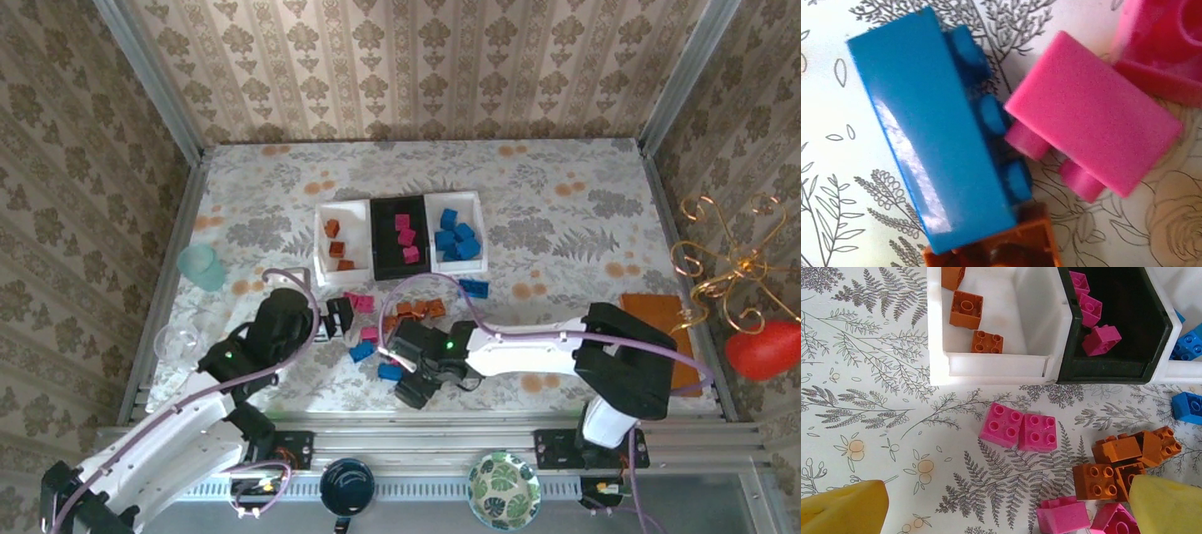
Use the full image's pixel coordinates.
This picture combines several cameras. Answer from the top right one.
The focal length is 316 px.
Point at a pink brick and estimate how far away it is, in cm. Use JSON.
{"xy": [1094, 124], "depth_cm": 6.3}
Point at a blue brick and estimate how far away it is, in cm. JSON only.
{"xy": [937, 133], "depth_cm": 6.4}
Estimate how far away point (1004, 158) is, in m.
0.077
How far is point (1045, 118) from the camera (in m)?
0.063
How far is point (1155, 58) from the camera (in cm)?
7.6
